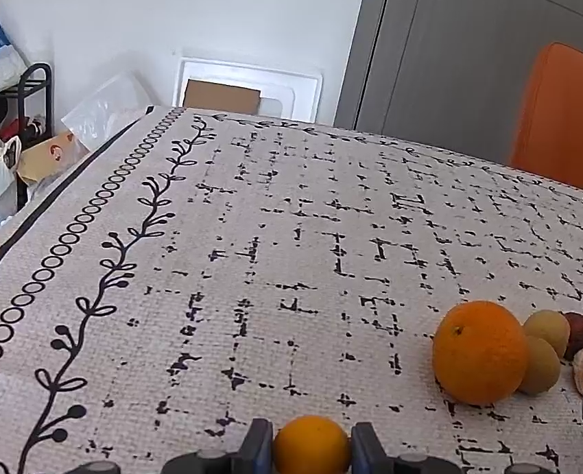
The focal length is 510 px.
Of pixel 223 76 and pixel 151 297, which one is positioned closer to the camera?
pixel 151 297

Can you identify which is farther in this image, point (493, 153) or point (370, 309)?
point (493, 153)

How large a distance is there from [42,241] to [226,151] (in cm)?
17.5

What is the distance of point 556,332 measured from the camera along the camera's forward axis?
217 millimetres

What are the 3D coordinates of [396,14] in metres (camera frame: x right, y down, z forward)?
(0.326, -0.729, 1.516)

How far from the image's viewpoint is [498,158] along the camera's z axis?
1.713m

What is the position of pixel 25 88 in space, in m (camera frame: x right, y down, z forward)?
(-0.909, -0.541, 1.542)

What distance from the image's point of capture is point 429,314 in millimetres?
239

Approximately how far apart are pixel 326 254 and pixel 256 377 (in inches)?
3.95

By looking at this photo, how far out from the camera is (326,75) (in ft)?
5.371

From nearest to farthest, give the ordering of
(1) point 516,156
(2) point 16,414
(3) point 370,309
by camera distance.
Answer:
(2) point 16,414 < (3) point 370,309 < (1) point 516,156

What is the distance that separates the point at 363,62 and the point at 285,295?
151.0 cm

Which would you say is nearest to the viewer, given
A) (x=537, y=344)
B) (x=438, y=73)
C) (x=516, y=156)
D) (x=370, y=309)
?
(x=537, y=344)

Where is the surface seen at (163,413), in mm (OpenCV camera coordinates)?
(-45, 60, 165)

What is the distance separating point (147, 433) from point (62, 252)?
0.119 metres

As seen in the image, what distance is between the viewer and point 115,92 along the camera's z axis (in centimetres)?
149.2

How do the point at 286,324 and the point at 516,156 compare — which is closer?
the point at 286,324

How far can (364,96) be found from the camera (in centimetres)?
165.4

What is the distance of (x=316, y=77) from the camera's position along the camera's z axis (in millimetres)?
1629

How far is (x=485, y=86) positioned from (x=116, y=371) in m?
1.697

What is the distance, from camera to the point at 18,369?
0.551ft

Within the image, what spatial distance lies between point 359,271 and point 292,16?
1479mm

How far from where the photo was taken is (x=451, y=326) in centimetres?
19.3
